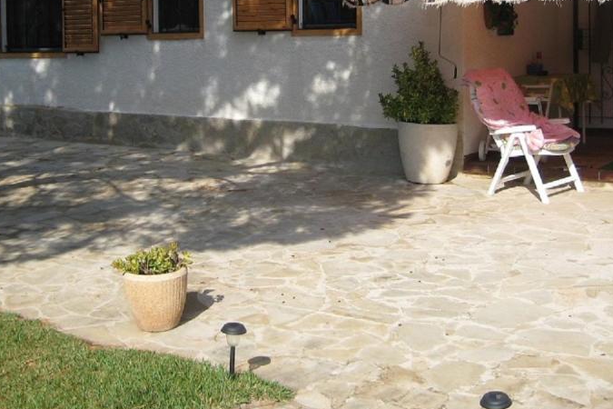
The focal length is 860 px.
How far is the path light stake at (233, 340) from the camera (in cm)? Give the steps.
Endpoints: (243, 324), (229, 376)
Real size ~ 32.7 cm
Size in pixels = sqrt((243 - 229)**2 + (376 - 324)**2) = 54 px
Depth = focal length * real size / size in pixels = 860 * 32.7 / 54 = 520.8 cm
